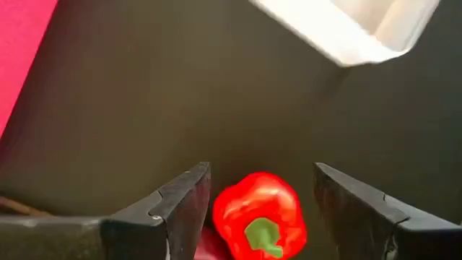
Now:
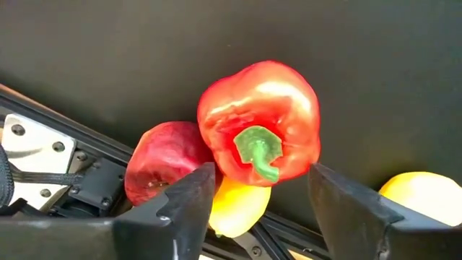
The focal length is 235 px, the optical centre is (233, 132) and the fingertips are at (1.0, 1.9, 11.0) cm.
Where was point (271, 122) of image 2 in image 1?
[269, 214]
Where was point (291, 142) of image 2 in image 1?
[286, 227]
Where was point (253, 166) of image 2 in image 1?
[261, 250]
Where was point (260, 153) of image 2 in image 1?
[266, 237]
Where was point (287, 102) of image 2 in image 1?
[278, 198]
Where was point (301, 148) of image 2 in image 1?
[293, 230]
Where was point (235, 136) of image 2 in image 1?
[245, 228]
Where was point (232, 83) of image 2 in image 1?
[238, 189]
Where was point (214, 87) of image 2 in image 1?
[225, 193]
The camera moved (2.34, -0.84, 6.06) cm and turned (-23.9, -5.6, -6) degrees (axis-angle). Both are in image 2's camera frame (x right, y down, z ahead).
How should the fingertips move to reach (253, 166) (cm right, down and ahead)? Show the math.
In image 1: (261, 250)
Lens distortion: small
Corrected for the turn = (261, 250) rotated by (23.9, 5.6, 6) degrees = (274, 147)
Disparity in x = 274 - 253 = 21 px
Pixels from centre = 274 - 233 = 41 px
Depth = (focal length · move right - pixels from centre · move ahead) / disparity = (235 · 2.34 - 41 · 6.06) / 21 = (549.9 - 248.46) / 21 = 301.44 / 21 = 14.4 cm
Right of the camera = (x - centre x) · depth / focal length = (253 - 233) · 14.4 / 235 = 1.2 cm
Down from the camera = (y - centre y) · depth / focal length = (166 - 132) · 14.4 / 235 = 2.1 cm
Offset = (right, down, depth) - fingertips = (1.2, 2.1, 14.4) - (1.0, 1.9, 11.0) = (0.2, 0.2, 3.4) cm
Is that point where the fingertips would close? no
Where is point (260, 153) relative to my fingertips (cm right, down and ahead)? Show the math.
In image 1: (266, 237)
Lens distortion: small
Corrected for the turn = (266, 237) rotated by (23.9, 5.6, 6) degrees = (281, 137)
Disparity in x = 281 - 260 = 21 px
Pixels from centre = 281 - 233 = 48 px
Depth = (focal length · move right - pixels from centre · move ahead) / disparity = (235 · 2.34 - 48 · 6.06) / 21 = (549.9 - 290.88) / 21 = 259.02 / 21 = 12.3 cm
Right of the camera = (x - centre x) · depth / focal length = (260 - 233) · 12.3 / 235 = 1.4 cm
Down from the camera = (y - centre y) · depth / focal length = (153 - 132) · 12.3 / 235 = 1.1 cm
Offset = (right, down, depth) - fingertips = (1.4, 1.1, 12.3) - (1.0, 1.9, 11.0) = (0.4, -0.8, 1.3) cm
Is that point where the fingertips would close? no
